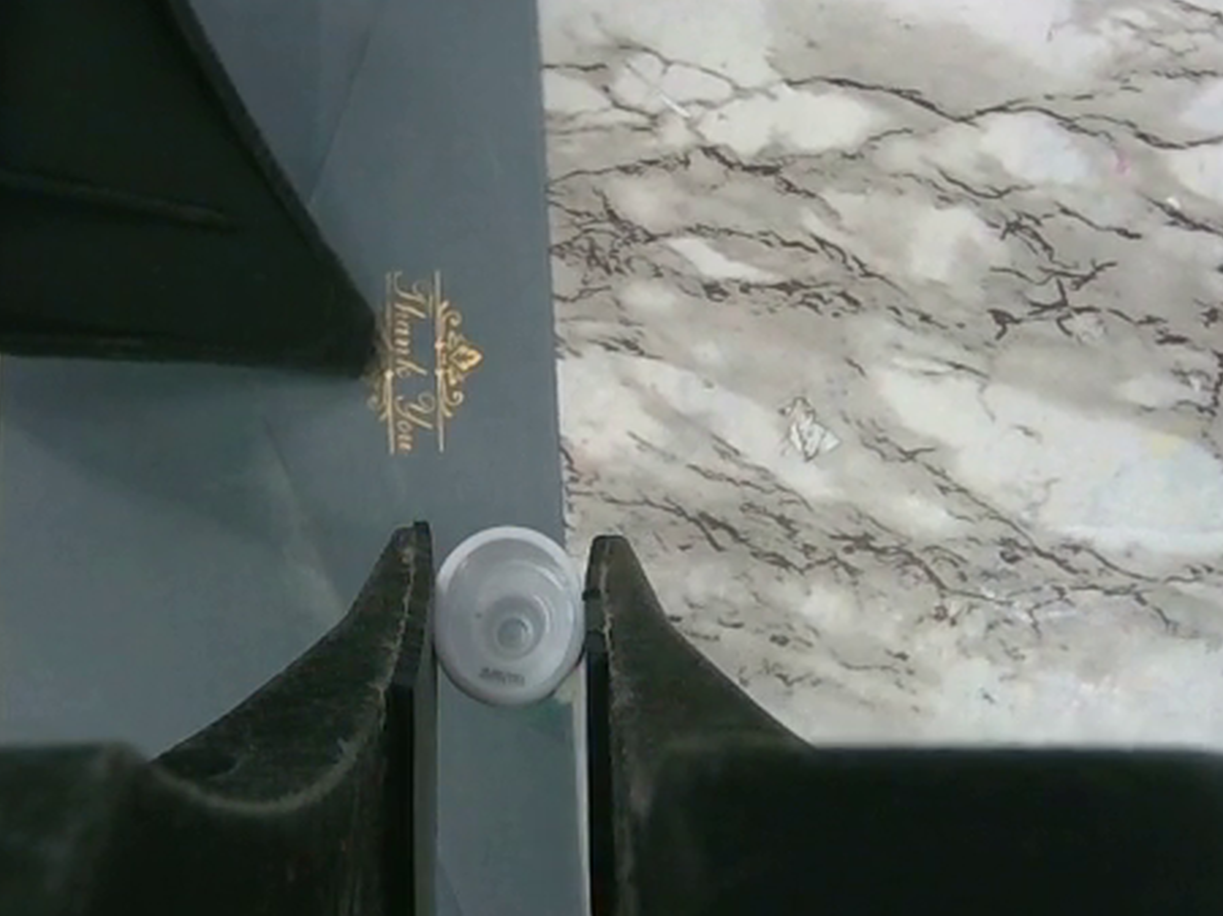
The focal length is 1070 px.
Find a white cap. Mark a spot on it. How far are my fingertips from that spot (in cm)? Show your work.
Where the fingertips would meet: pixel (531, 563), depth ≈ 14.9 cm
White cap: pixel (506, 612), depth ≈ 12.5 cm
Ahead = object depth - fingertip depth = 12.5 - 14.9 = -2.4 cm
Right of the fingertips ≈ -0.2 cm
Down from the fingertips ≈ 0.3 cm
Straight-line distance = √(ahead² + right² + down²) = √((-2.4)² + (-0.2)² + 0.3²) = 2.4 cm
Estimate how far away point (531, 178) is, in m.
0.213
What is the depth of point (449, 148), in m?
0.214
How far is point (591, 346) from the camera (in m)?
0.207
